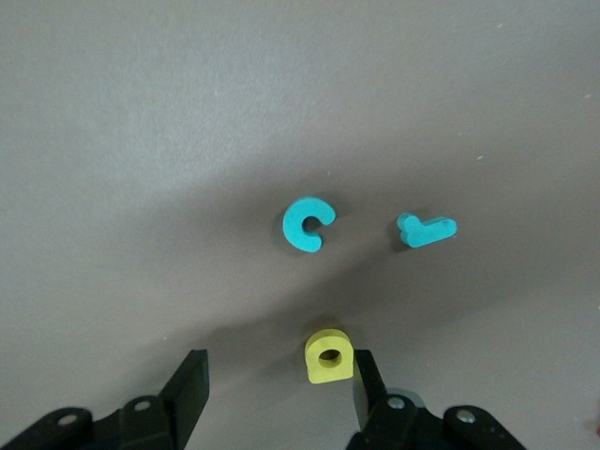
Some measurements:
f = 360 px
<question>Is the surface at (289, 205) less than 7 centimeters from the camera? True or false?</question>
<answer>False</answer>
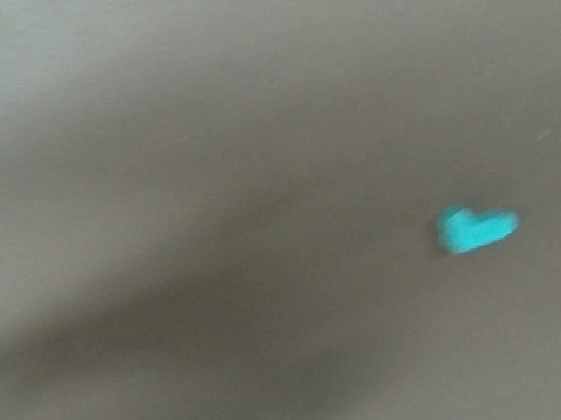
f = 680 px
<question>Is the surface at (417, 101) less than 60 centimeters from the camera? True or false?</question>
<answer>True</answer>
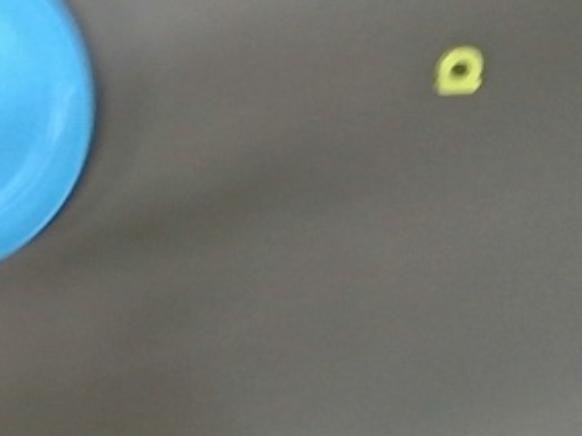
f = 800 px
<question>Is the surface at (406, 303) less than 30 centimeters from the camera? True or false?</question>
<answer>False</answer>
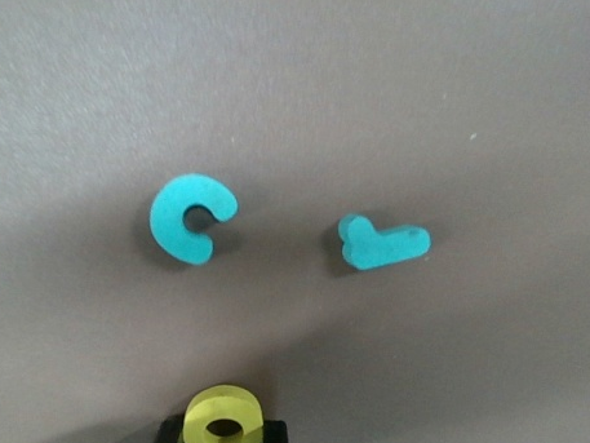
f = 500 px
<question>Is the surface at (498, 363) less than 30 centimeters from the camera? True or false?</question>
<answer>True</answer>
